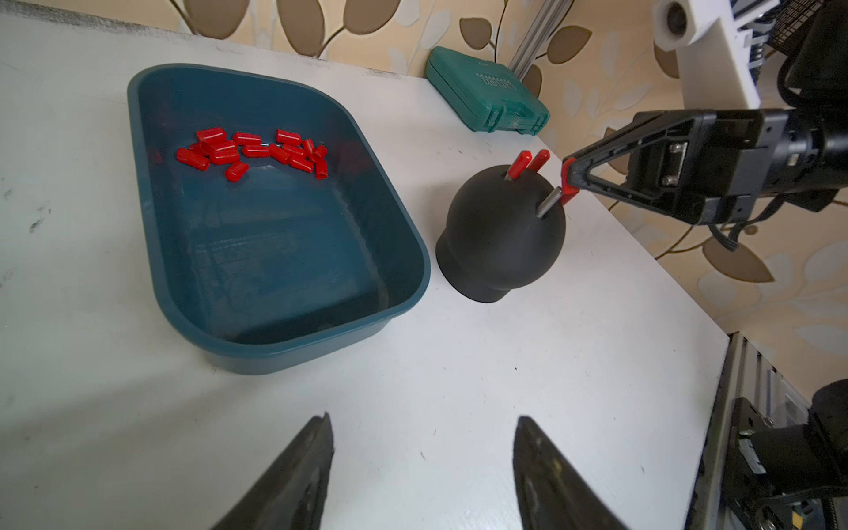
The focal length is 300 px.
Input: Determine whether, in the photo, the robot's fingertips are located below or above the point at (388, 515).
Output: above
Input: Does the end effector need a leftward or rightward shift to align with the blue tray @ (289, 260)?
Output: left
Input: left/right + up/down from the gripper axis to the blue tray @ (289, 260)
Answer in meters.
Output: left: 0.114; down: 0.023
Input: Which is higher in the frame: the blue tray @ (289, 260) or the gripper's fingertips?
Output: the blue tray @ (289, 260)
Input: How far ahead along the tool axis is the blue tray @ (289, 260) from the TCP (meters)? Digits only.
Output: 0.164
